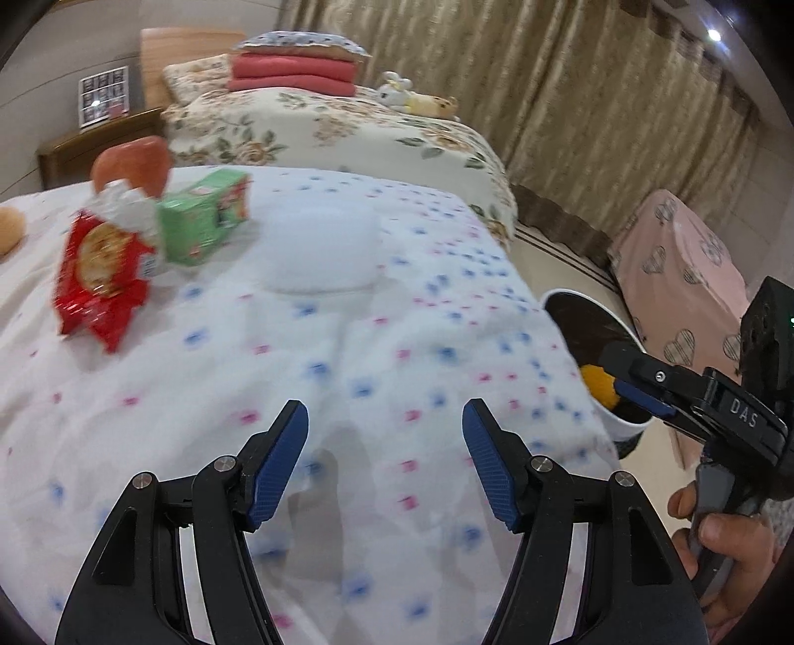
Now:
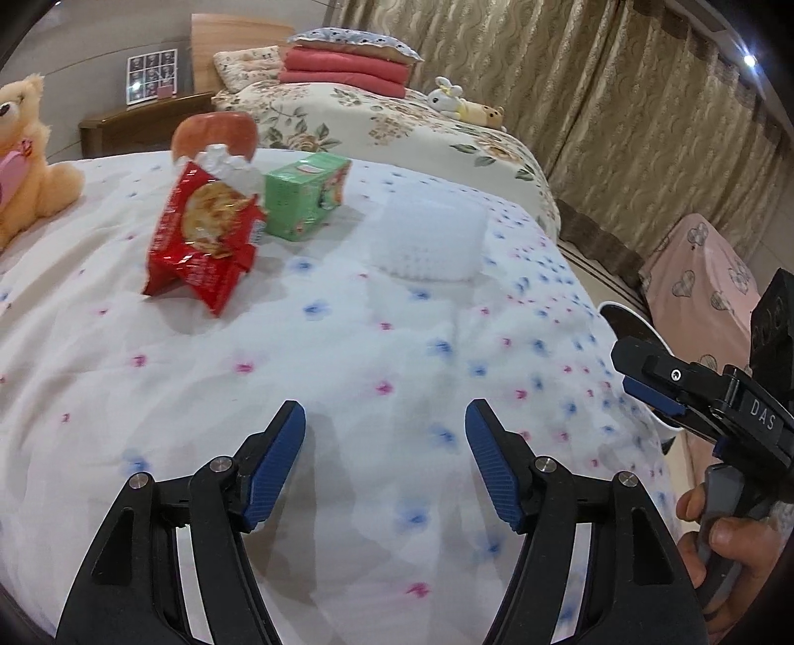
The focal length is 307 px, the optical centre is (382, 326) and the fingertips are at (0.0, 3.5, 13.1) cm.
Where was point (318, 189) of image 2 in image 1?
[213, 209]
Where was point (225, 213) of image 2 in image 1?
[113, 253]
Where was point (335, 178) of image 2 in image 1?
[233, 195]
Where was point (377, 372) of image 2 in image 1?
[242, 401]
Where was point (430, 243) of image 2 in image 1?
[314, 255]
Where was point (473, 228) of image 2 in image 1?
[362, 233]
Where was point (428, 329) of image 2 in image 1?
[306, 349]
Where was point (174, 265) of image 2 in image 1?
[70, 310]
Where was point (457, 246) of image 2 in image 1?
[345, 254]
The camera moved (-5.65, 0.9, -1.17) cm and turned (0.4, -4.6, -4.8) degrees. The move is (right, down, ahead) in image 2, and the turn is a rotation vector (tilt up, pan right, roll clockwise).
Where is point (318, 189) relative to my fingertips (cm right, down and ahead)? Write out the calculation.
Match in image 1: (213, 209)
Lens distortion: too large to triangulate
Estimated depth: about 21.4 cm
Right of the camera: about -4.8 cm
Down from the camera: about -10.4 cm
Offset = (right, down, depth) - fingertips = (-4.8, -10.4, 21.4) - (0.0, 3.5, 13.1) = (-4.8, -13.9, 8.3) cm
Would closing now pinch that exact spot? no
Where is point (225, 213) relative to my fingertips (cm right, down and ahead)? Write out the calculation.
Match in image 1: (113, 253)
Lens distortion: too large to triangulate
Estimated depth: about 15.1 cm
Right of the camera: about -9.0 cm
Down from the camera: about -6.5 cm
Offset = (right, down, depth) - fingertips = (-9.0, -6.5, 15.1) - (0.0, 3.5, 13.1) = (-9.0, -10.0, 2.0) cm
Would closing now pinch that exact spot? no
